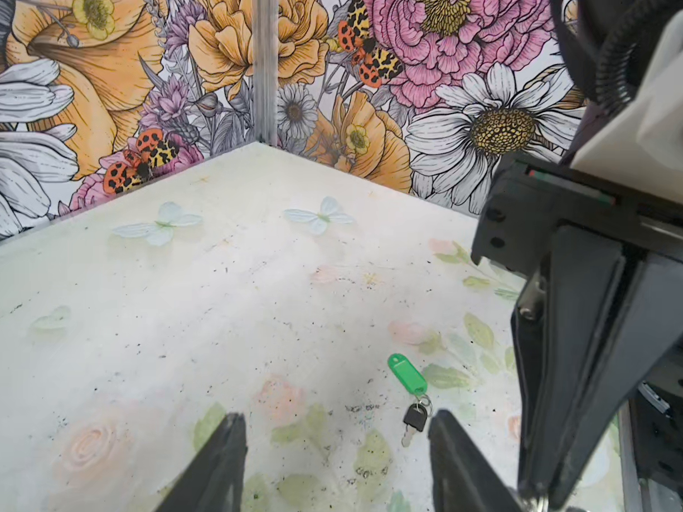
### How far from the camera would you say the small dark key @ 415,420 is, in cm?
about 35.3 cm

### Please report the distance between the lens and pixel 531,184. (in cm)
about 13.9 cm

### How far into the scene is pixel 430,494, counting from the camera, in cm?
about 31.0 cm

### Under 20 cm from the camera, pixel 72,452? (yes/no)
no

### Camera-to-pixel 342,46 range, in cm?
about 73.1 cm

